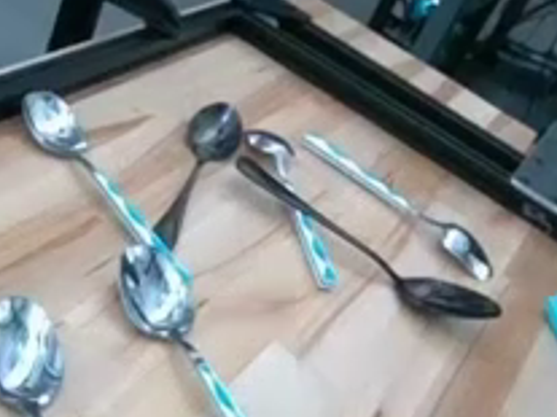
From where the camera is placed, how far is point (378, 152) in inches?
28.98

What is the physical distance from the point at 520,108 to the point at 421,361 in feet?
8.61

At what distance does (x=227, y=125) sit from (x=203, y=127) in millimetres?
18

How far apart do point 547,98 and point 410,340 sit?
8.748ft

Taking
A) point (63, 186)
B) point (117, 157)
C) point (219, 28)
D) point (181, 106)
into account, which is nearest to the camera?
point (63, 186)

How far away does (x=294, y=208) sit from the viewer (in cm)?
60.5

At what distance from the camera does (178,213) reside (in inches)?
21.70

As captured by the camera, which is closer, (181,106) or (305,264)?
(305,264)

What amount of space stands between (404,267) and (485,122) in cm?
30.2

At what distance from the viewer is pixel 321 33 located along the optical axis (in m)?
0.84

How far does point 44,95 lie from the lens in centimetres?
56.9

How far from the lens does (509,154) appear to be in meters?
0.79

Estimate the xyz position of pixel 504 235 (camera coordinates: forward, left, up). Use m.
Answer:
(0.708, -0.178, -0.023)

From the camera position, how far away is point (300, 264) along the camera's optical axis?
56.3cm

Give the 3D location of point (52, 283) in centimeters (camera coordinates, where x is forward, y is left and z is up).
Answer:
(45.8, 12.1, -4.0)

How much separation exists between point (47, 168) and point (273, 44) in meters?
0.32

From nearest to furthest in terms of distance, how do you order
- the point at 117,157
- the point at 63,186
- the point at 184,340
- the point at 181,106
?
1. the point at 184,340
2. the point at 63,186
3. the point at 117,157
4. the point at 181,106

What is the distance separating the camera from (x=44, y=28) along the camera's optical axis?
2495 mm

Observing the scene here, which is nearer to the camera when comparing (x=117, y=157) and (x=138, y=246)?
(x=138, y=246)

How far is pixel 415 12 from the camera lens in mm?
2784

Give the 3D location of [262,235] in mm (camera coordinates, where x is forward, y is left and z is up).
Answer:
(574, 12, -19)

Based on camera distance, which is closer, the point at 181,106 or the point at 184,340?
the point at 184,340

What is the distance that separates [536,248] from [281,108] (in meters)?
0.23
